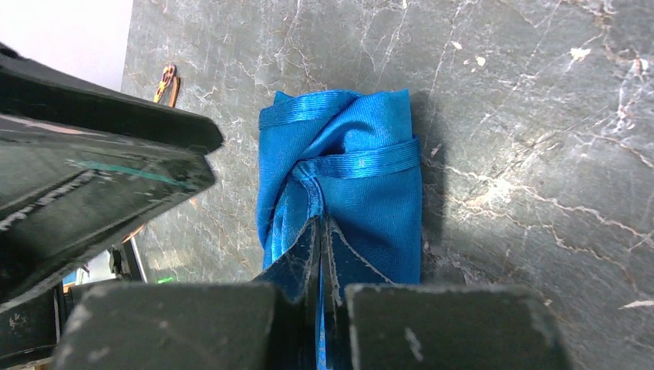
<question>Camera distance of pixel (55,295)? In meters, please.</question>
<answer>It's 0.350 m away.</answer>
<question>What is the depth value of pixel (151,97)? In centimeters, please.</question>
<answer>I'd estimate 35.7 cm.</answer>
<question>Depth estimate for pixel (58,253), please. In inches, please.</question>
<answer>4.6 in, roughly.</answer>
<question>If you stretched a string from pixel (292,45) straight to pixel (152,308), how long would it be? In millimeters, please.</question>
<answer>roughly 170 mm</answer>
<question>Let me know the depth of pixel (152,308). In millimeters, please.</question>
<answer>Estimated at 33 mm.</answer>
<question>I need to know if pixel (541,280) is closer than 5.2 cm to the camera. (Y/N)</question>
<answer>N</answer>
